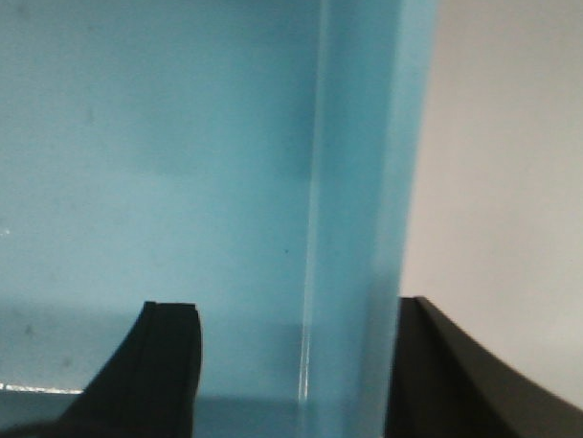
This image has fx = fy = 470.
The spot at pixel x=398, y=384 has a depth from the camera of 9cm.
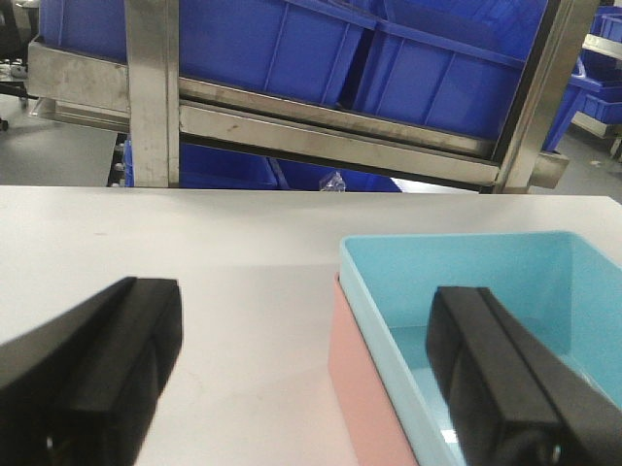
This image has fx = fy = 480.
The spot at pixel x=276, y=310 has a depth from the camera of 52cm.
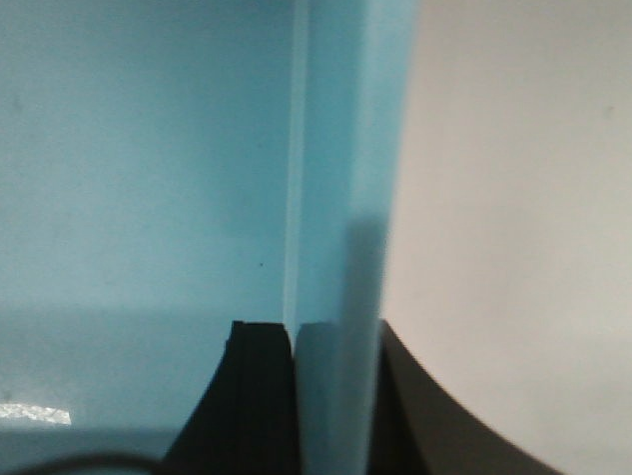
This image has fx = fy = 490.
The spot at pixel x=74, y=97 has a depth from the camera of 16cm.
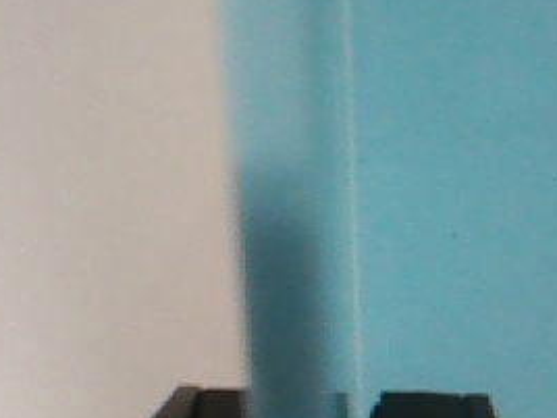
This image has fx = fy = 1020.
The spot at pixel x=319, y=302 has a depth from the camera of 19cm.
